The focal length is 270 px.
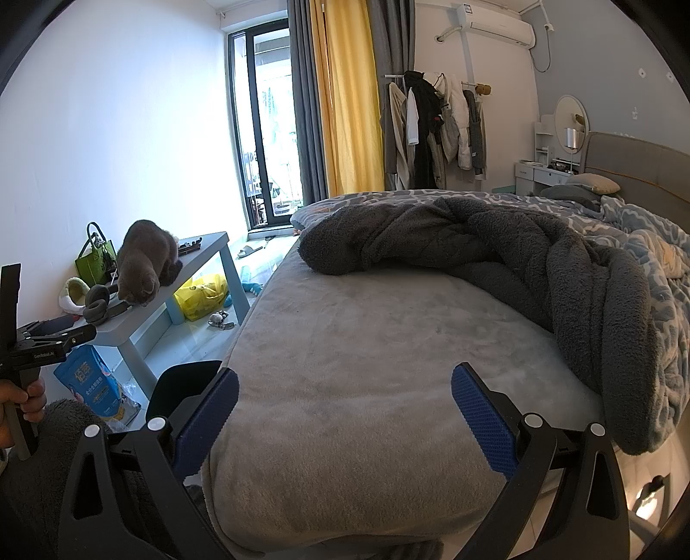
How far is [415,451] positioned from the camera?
220 millimetres

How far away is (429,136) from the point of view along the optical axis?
165.4 cm

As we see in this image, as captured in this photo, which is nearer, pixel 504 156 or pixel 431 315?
pixel 431 315

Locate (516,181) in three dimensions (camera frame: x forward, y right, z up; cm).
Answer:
(199.1, 165.0, 104.9)

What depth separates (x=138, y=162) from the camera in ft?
3.25

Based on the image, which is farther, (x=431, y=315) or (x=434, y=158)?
(x=434, y=158)

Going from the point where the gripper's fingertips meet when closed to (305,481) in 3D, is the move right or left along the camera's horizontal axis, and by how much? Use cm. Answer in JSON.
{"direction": "left", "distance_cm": 3.8}

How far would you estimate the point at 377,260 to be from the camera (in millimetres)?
570

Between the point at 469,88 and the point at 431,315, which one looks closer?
the point at 431,315

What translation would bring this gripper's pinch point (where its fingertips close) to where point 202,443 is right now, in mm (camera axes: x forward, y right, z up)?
(-57, -51, -17)

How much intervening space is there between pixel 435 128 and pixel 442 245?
1643 millimetres

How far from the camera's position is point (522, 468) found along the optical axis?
0.04m

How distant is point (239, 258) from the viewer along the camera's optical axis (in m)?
2.03

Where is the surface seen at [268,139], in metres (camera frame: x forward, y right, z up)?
(2.164, -0.726, 1.444)

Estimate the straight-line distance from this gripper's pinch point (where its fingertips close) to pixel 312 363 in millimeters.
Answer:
224

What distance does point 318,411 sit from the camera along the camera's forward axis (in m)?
0.27

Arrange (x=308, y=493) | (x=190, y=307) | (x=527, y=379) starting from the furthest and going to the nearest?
1. (x=190, y=307)
2. (x=527, y=379)
3. (x=308, y=493)

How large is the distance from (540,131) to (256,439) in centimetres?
291.8

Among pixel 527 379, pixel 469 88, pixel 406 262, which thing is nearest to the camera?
pixel 527 379

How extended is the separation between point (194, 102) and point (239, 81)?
74.2 centimetres

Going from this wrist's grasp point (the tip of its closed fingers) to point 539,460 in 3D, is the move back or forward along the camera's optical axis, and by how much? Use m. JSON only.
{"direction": "back", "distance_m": 0.084}

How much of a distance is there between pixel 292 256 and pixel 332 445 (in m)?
0.58

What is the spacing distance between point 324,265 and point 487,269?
13.80 inches

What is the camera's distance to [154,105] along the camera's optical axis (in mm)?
987

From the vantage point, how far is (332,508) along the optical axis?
0.18 metres

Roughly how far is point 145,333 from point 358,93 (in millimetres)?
2178

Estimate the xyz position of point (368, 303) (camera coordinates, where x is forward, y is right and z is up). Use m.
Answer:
(0.482, 0.045, -0.024)
